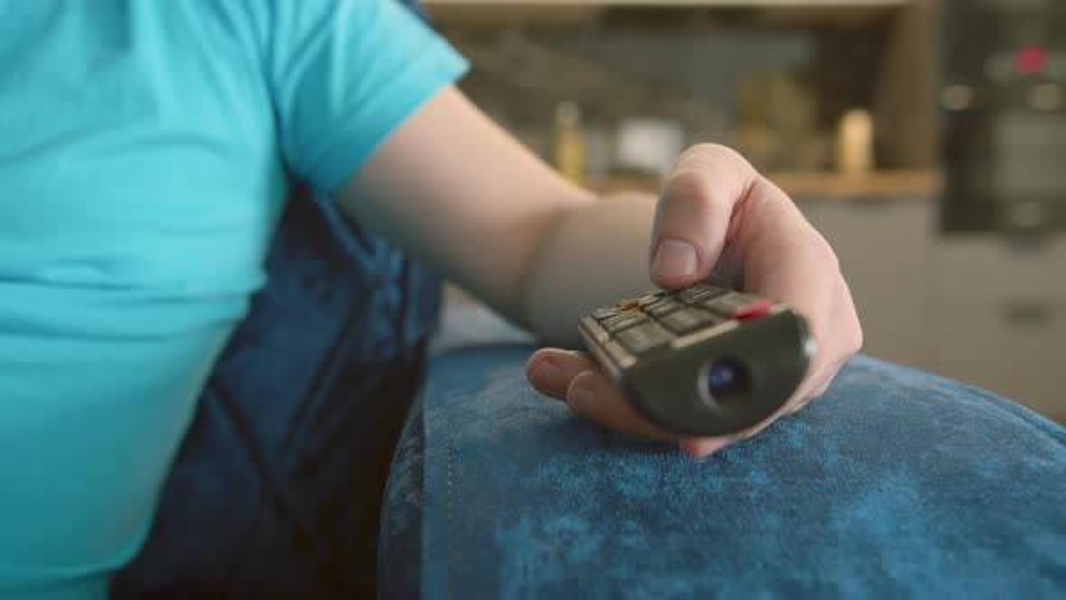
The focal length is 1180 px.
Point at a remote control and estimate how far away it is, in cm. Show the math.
Location: (701, 356)
Edge pixels: (586, 344), (806, 367)
Apparent size = sqrt((806 - 586)^2 + (367 - 344)^2) = 221 px
Actual size ≈ 4.8 cm
Depth = focal length * actual size / apparent size = 1180 * 4.8 / 221 = 25.6 cm
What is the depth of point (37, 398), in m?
0.371
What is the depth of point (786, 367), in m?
0.254
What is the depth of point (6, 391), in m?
0.366
